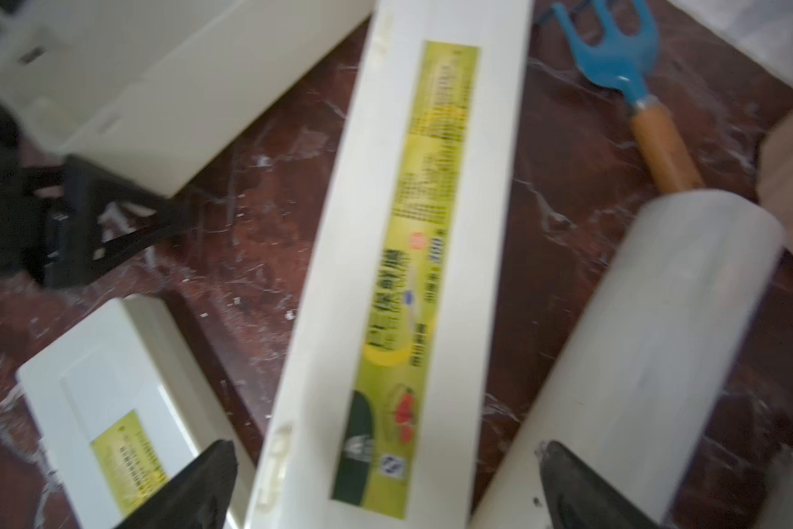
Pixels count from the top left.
1. Which way should you move, and how far in each direction, so you point directly at the diagonal dispenser seen at (412,266)?
0.5 inches to the right; 1.1 inches up
2. How far is the diagonal dispenser seen at (412,266) in front of your fingers, counting only the gripper's forward direction?
2.6 inches
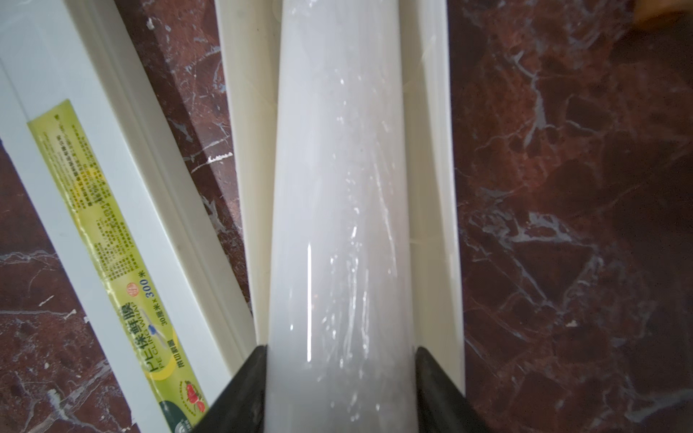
3. Which way should you move, and how far in each direction, so you point directly at the plastic wrap roll seen at (338,188)?
0.0 inches to the left; 2.3 inches up
4. How far is the plastic wrap roll seen at (338,188) in front of your fingers, counting only the gripper's forward direction?
0.6 inches
